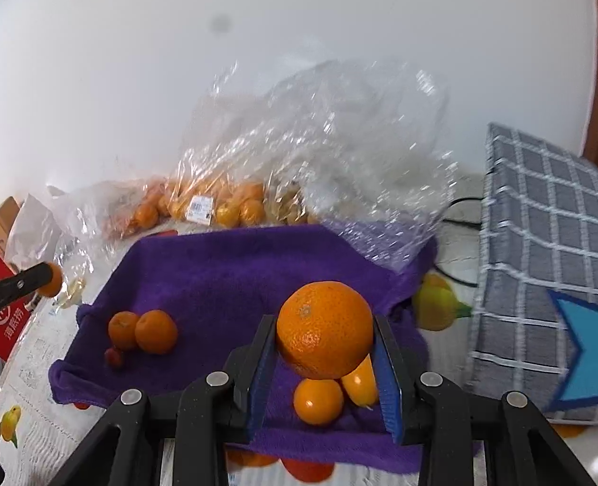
The distance between the camera and the spot at (201,49) comes out to 13.4 inches.
Of the spot at (471,351) and the spot at (531,86), nearest the camera position is the spot at (471,351).
The camera sees the spot at (180,137) at a depth of 17.5 inches.
